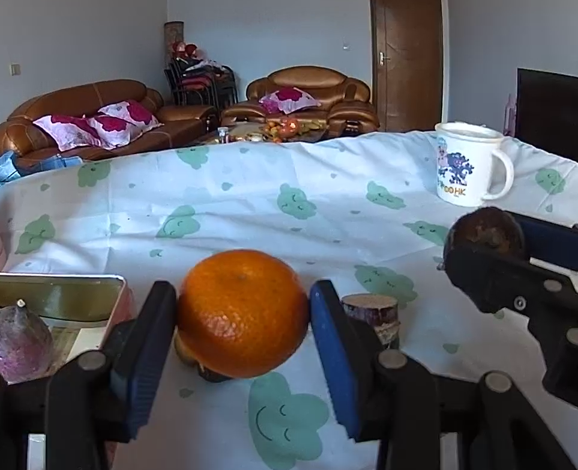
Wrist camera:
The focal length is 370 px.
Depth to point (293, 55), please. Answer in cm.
about 399.9 cm
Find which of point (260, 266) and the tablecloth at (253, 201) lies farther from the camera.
the tablecloth at (253, 201)
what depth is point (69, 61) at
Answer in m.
about 2.577 m
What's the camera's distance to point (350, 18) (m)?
about 3.711 m
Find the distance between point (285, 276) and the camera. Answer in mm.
about 123 mm
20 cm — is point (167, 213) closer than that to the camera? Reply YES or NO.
NO
